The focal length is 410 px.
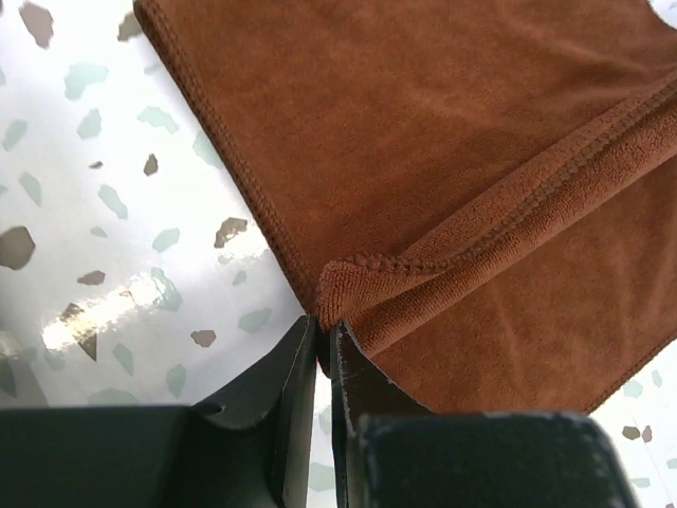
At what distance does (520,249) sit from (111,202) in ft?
0.636

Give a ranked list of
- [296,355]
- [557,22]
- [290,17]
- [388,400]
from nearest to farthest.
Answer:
[388,400] → [296,355] → [290,17] → [557,22]

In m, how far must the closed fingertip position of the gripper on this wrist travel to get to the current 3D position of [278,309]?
0.062

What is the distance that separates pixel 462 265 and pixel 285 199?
0.299 feet

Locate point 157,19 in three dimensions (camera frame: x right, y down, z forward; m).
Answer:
(-0.089, -0.112, 0.193)

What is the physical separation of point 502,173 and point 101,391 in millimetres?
229

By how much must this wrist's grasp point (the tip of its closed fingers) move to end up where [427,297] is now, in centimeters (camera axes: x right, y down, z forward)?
(4.6, -0.6, 3.9)

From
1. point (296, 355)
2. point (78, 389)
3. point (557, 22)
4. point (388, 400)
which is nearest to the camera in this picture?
point (388, 400)

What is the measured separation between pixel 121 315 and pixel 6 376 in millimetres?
51

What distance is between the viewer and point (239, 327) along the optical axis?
0.656ft

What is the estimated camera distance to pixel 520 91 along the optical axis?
23.6 cm

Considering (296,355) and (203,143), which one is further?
(203,143)

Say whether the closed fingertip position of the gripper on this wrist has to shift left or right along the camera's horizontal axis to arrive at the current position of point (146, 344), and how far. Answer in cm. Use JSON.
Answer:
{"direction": "left", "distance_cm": 8.4}

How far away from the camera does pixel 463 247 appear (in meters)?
0.188

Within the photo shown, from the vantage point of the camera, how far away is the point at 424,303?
0.187 meters

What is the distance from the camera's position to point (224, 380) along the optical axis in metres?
0.197

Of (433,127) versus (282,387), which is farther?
(433,127)

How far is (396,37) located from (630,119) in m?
0.129

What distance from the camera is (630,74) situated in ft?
0.812

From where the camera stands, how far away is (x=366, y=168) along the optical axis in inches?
8.45

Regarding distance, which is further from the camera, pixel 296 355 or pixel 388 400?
pixel 296 355

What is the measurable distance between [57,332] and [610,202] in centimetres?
30.9

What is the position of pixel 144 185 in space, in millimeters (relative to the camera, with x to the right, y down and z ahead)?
(-94, -34, 192)

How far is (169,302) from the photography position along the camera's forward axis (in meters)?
0.193

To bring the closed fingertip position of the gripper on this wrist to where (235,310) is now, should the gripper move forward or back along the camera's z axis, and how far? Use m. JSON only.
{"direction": "forward", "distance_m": 0.051}

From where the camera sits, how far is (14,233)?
0.178 meters

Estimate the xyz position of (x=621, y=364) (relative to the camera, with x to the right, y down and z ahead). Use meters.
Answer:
(0.169, 0.066, 0.250)
